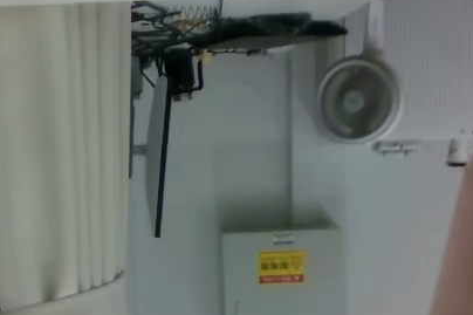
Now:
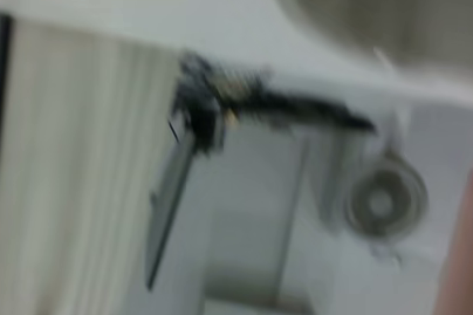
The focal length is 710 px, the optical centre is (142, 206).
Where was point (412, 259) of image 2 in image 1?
[415, 147]
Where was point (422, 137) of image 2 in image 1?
[399, 25]
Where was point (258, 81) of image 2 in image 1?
[216, 12]
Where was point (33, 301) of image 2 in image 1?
[36, 273]
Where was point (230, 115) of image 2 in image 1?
[201, 48]
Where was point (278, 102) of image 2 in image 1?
[242, 25]
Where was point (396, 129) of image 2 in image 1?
[369, 23]
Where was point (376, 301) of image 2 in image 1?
[388, 196]
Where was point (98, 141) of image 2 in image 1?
[61, 107]
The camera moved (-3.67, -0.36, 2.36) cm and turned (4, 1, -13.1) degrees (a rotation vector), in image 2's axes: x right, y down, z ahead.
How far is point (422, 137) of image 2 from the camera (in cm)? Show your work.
Same point in image 1: (399, 25)
Lens distortion: small
Without the rotation = (399, 25) rotated by (-4, -1, 13.1) degrees = (410, 137)
Disparity in x = 410 − 422 = -12 px
Pixels from centre = 410 − 142 = 268 px
Depth = (focal length × move right − pixels from centre × move ahead) ÷ disparity = (710 × (-3.67) − 268 × 2.36) ÷ (-12) = (-2605.7 − 632.48) ÷ (-12) = -3238.18 ÷ (-12) = 269.8 cm
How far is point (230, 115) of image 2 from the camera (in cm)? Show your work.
Same point in image 1: (201, 48)
Lens distortion: small
Without the rotation = (201, 48) rotated by (-4, -1, 13.1) degrees = (216, 115)
Disparity in x = 216 − 230 = -14 px
Pixels from centre = 216 − 142 = 74 px
Depth = (focal length × move right − pixels from centre × move ahead) ÷ disparity = (710 × (-3.67) − 74 × 2.36) ÷ (-14) = (-2605.7 − 174.64) ÷ (-14) = -2780.34 ÷ (-14) = 198.6 cm
